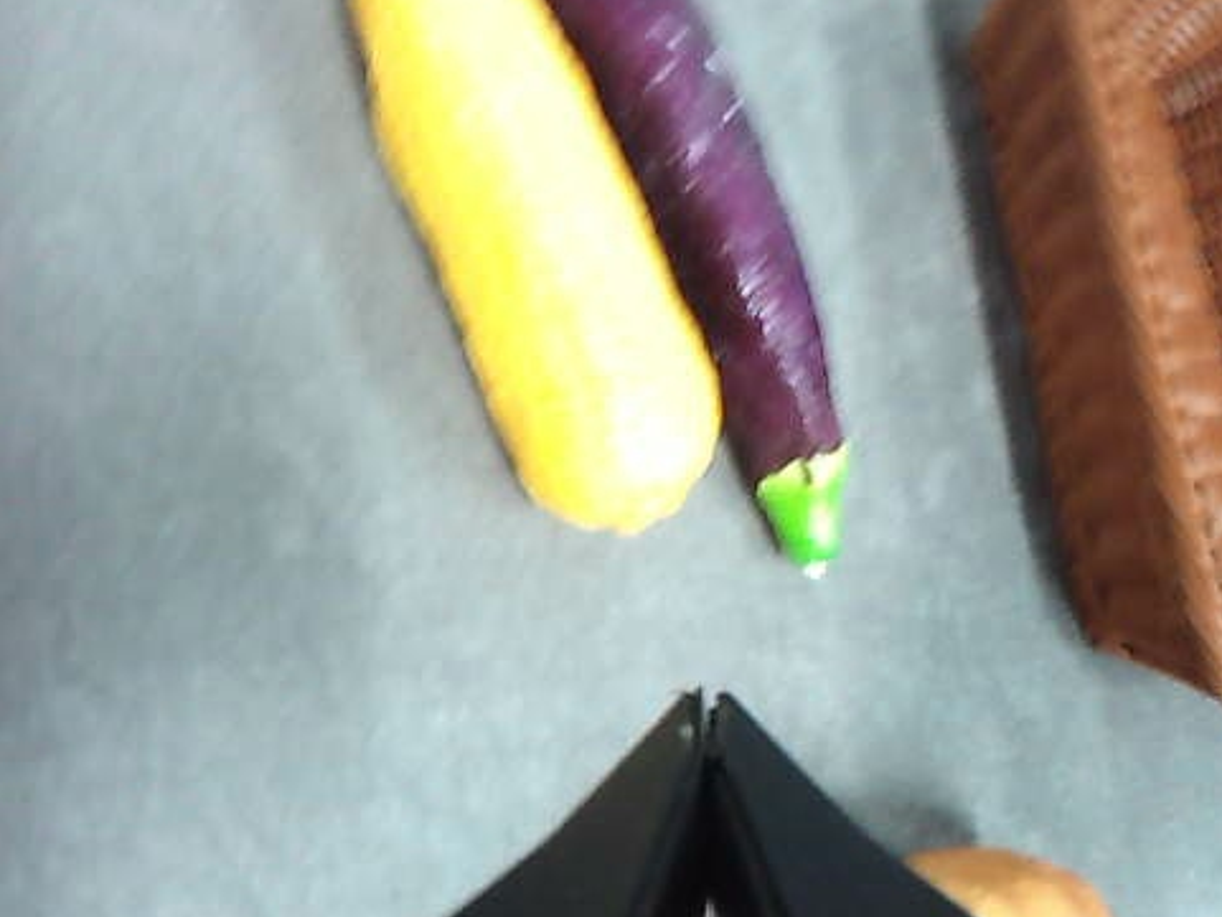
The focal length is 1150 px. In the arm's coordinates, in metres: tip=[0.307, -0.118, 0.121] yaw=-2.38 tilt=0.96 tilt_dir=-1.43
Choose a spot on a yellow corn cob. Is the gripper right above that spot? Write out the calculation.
Yellow corn cob: pixel (593, 369)
Spot straight below the gripper: (329, 814)
Error right in the image: about 0.030 m
Error up in the image: about 0.085 m
Image right, in the arm's axes = (cos(yaw), sin(yaw)) = (cos(-2.38), sin(-2.38)) = (-0.724, -0.690)
Image up, in the arm's axes = (-sin(yaw), cos(yaw)) = (0.690, -0.724)
Move = error right * image right + error up * image up = 0.030 * (-0.724, -0.690) + 0.085 * (0.690, -0.724) = (0.037, -0.082) m
Goal = tip + move = (0.307, -0.118) + (0.037, -0.082) = (0.344, -0.200) m
Distance to move = sqrt(0.037^2 + (-0.082)^2) = 0.090 m
Lined up (within 0.02 m)? 0.090 >= 0.02, so no
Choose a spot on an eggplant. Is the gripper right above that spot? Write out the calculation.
Eggplant: pixel (644, 41)
Spot straight below the gripper: (329, 814)
Error right in the image: about 0.036 m
Error up in the image: about 0.167 m
Image right, in the arm's axes = (cos(yaw), sin(yaw)) = (cos(-2.38), sin(-2.38)) = (-0.724, -0.690)
Image up, in the arm's axes = (-sin(yaw), cos(yaw)) = (0.690, -0.724)
Move = error right * image right + error up * image up = 0.036 * (-0.724, -0.690) + 0.167 * (0.690, -0.724) = (0.089, -0.146) m
Goal = tip + move = (0.307, -0.118) + (0.089, -0.146) = (0.396, -0.264) m
Distance to move = sqrt(0.089^2 + (-0.146)^2) = 0.171 m
Lined up (within 0.02 m)? 0.171 >= 0.02, so no
